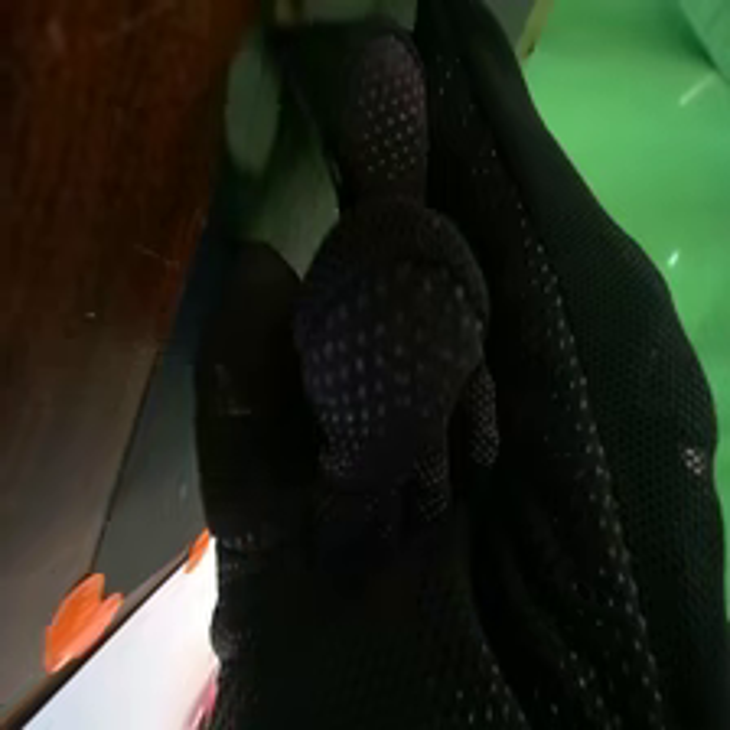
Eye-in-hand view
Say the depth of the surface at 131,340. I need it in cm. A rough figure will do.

8

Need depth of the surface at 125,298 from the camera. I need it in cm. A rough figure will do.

7

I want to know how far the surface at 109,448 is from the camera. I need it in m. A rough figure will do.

0.09

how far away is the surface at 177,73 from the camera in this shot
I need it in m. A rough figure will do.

0.06

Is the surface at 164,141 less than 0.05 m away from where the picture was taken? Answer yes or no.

no

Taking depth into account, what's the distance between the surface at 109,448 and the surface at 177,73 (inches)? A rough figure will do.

2

